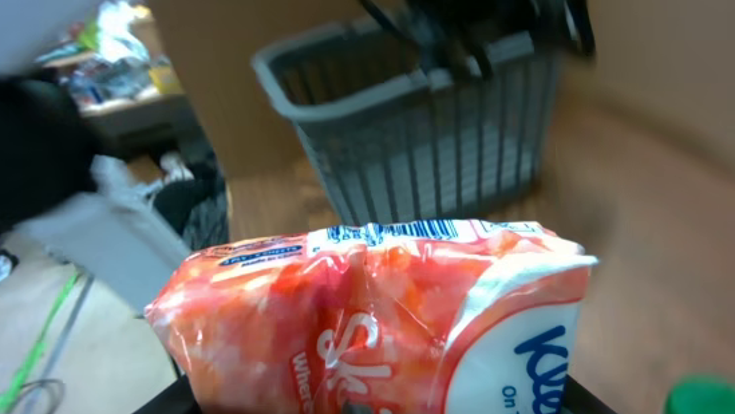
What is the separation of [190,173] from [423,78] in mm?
1868

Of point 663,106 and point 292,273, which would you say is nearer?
point 292,273

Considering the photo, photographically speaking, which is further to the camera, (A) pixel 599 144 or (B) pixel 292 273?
(A) pixel 599 144

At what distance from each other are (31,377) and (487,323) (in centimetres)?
210.9

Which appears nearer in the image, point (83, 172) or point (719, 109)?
point (83, 172)

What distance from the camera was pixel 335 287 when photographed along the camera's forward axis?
2.65 inches

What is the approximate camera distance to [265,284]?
0.07 meters

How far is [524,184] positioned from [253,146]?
21.36 inches

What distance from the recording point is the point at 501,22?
0.30 meters

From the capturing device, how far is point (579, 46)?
0.995 feet

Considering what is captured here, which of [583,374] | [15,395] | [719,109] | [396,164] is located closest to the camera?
[583,374]

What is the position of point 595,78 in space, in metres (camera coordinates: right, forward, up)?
(0.480, 0.888, 0.271)

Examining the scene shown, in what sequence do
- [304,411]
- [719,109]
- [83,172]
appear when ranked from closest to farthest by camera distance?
[304,411]
[83,172]
[719,109]

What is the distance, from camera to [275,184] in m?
0.90

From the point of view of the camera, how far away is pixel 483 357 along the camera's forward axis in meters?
0.06

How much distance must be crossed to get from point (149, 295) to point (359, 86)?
23.04 inches

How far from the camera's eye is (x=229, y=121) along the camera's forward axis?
2.838 ft

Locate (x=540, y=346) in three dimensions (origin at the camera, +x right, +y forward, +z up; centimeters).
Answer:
(2.6, 6.4, -2.1)

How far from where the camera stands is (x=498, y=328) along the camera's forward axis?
0.206 feet

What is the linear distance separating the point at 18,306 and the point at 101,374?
0.72m

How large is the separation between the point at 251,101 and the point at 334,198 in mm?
349

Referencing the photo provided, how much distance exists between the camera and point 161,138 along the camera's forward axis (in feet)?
6.88

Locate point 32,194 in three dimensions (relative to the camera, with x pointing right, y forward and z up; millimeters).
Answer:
(-186, 245, 7)
